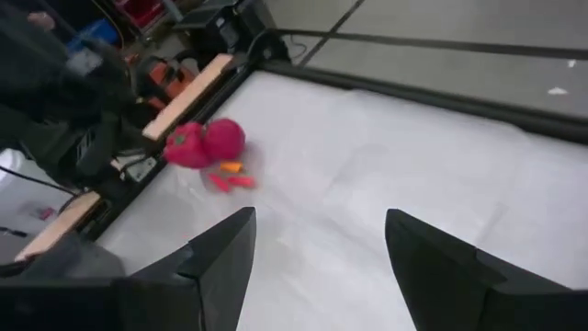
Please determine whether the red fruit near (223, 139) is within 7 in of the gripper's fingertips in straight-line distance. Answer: No
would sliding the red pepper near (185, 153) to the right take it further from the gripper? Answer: No
